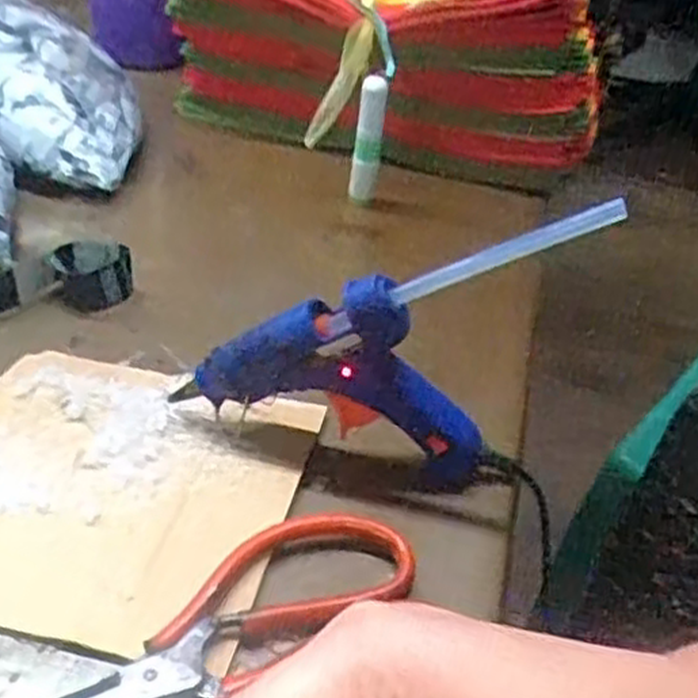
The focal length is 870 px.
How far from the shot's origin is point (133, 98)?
24.64 inches

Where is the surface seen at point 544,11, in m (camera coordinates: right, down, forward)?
(0.123, -0.211, 0.568)

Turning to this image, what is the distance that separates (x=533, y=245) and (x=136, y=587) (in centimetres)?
20.4

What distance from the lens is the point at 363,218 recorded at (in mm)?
591

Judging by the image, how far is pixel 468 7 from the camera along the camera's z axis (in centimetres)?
57.8

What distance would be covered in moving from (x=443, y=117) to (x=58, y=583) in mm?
422

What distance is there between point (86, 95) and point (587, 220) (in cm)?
38.9

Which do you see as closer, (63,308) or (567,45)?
(63,308)

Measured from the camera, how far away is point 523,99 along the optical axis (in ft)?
1.98

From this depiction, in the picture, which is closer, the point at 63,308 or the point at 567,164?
the point at 63,308

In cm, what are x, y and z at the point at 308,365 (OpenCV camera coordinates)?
(-1.8, 0.7, 37.8)

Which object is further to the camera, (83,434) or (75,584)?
(83,434)

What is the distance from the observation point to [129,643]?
0.32m

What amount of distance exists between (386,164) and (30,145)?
0.24 meters

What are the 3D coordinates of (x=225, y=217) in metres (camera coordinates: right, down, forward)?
(-0.085, -0.090, 0.616)

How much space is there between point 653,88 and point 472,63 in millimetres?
1296

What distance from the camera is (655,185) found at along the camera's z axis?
77.31 inches

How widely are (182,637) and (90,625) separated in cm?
3.7

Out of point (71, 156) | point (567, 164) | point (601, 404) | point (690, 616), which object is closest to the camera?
point (71, 156)

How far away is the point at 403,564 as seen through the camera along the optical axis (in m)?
0.35

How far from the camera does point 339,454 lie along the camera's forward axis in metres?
0.41

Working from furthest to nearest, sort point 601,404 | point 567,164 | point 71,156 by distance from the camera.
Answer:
point 601,404 > point 567,164 > point 71,156

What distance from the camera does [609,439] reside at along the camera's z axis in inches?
64.78
